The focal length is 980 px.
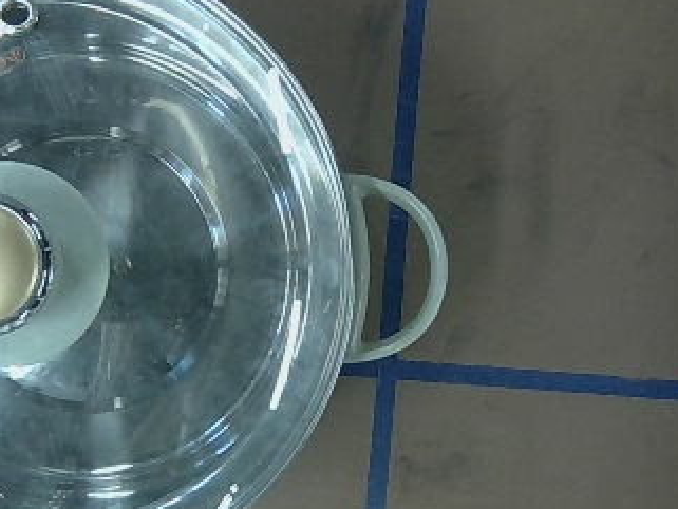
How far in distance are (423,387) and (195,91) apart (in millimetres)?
188

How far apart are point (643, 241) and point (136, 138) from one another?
0.25 metres

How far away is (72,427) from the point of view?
1.447ft

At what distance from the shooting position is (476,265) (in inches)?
19.50

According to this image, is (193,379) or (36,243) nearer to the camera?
(36,243)

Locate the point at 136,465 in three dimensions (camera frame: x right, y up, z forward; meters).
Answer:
(-0.093, -0.097, 0.438)

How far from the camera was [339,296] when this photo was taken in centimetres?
36.4

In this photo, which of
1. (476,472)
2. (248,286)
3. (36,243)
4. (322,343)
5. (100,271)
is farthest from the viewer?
(476,472)

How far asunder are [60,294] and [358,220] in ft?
0.38

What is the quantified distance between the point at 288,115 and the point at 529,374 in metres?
0.21

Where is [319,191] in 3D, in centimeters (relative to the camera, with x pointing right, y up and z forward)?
(-0.7, 2.3, 36.4)

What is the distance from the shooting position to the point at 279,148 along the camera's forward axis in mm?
368

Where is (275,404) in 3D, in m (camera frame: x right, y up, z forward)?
(-0.024, -0.057, 0.368)

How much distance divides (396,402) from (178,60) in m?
0.20

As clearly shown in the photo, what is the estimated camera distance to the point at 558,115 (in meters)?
0.50

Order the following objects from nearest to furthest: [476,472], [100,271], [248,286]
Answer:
1. [100,271]
2. [248,286]
3. [476,472]

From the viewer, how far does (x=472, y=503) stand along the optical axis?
493 mm

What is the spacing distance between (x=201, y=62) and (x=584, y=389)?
254 millimetres

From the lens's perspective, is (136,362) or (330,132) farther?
(330,132)

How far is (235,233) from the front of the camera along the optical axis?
43.7 cm

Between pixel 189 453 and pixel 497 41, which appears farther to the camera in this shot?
pixel 497 41

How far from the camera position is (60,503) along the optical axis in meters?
0.40

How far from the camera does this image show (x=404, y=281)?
0.49m
